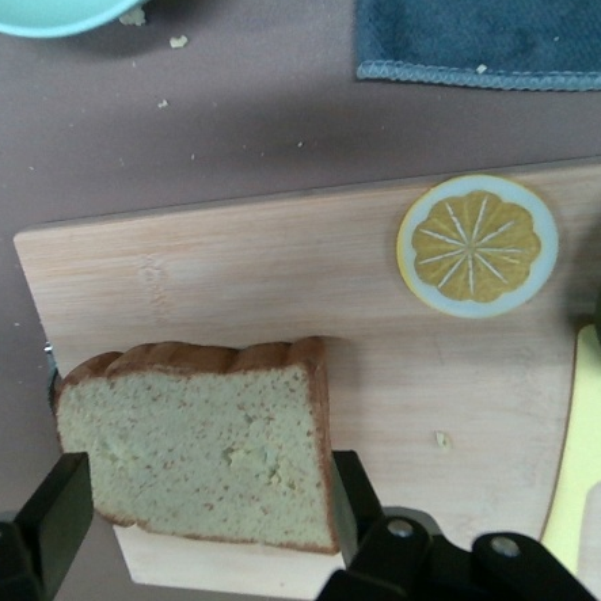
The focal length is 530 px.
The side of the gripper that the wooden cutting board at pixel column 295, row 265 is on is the right.
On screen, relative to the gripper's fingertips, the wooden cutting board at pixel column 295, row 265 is higher.
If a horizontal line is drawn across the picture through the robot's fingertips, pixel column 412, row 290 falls above it.
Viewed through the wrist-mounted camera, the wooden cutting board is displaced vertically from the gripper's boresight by 5.7 cm up.
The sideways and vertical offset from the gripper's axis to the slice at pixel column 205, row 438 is 0.8 cm to the left and 2.9 cm down.
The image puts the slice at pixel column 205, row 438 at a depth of 25.4 cm.
